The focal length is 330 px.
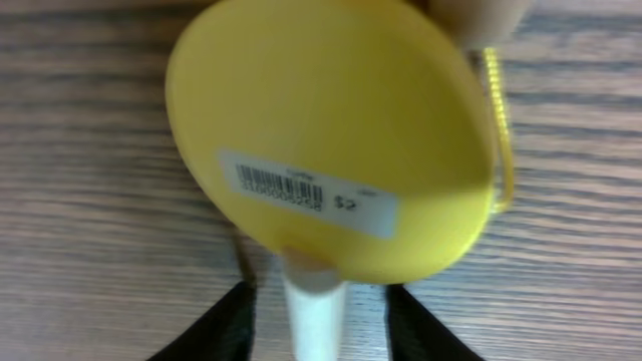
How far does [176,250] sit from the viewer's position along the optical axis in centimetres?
8.9

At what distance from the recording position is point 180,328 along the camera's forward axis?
11.7 centimetres

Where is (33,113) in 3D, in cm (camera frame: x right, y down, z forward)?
(-5.8, -1.4, 6.5)

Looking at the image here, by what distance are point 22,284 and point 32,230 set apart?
34 mm

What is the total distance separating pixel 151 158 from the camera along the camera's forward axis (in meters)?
0.070

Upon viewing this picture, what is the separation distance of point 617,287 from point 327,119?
9.6 cm

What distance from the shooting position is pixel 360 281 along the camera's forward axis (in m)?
0.061

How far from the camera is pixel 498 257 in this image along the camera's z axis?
0.268 feet

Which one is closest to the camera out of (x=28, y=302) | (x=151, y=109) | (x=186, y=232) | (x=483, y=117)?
(x=483, y=117)

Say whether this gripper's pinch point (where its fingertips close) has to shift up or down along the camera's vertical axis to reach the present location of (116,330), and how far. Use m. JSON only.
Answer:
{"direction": "down", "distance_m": 0.023}

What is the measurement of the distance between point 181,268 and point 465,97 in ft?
0.290

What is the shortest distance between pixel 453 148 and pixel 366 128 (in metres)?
0.011

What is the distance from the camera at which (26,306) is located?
0.116 metres

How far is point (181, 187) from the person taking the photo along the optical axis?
2.91 inches

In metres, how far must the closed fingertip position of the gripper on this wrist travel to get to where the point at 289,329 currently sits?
0.026

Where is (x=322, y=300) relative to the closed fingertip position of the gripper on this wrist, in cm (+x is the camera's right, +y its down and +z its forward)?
(0.1, -1.1, -3.2)

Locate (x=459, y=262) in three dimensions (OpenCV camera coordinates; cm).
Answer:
(3.6, 2.1, 8.4)

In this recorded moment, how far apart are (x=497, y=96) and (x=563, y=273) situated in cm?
5.8

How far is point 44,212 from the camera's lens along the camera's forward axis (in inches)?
3.27

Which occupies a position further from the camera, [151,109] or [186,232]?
[186,232]

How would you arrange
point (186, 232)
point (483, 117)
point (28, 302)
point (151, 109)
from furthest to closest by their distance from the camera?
point (28, 302) > point (186, 232) > point (151, 109) > point (483, 117)

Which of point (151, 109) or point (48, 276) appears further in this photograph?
point (48, 276)

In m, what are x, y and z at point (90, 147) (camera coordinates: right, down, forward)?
(-0.049, -0.007, 0.069)

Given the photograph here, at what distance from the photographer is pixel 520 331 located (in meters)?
0.103

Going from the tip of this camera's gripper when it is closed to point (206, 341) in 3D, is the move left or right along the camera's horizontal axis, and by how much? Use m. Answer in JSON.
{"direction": "left", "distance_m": 0.021}

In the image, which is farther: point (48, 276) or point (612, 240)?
point (48, 276)

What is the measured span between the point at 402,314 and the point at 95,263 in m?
0.089
